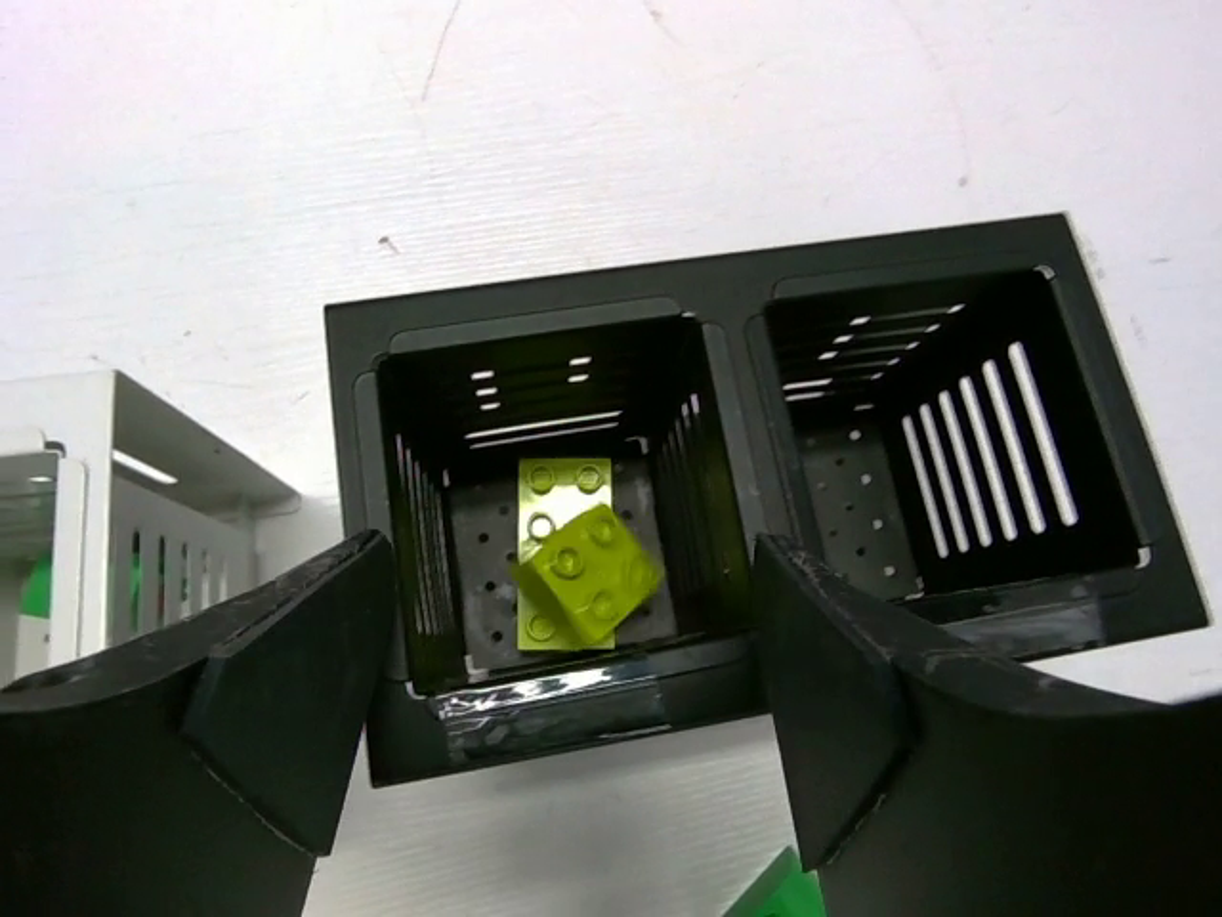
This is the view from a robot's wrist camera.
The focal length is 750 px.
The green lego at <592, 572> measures 1.4 inches across.
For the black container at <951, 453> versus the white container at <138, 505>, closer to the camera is the white container.
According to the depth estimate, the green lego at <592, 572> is 8.9 inches from the camera.
